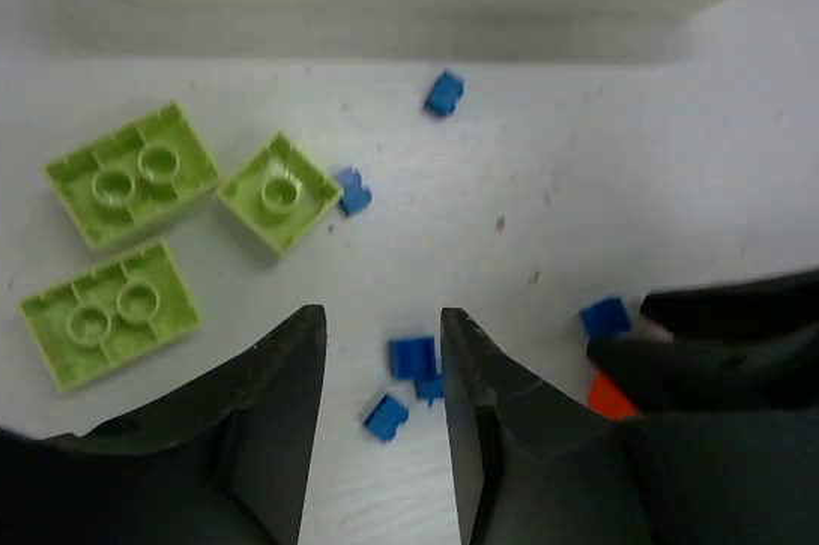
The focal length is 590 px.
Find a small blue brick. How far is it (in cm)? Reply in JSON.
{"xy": [606, 319], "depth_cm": 24.8}
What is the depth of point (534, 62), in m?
0.256
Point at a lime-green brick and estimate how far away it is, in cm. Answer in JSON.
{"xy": [128, 307], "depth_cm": 18.9}
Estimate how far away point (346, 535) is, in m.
0.220
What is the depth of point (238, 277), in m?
0.217
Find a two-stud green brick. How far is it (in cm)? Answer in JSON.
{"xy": [128, 180], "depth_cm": 19.2}
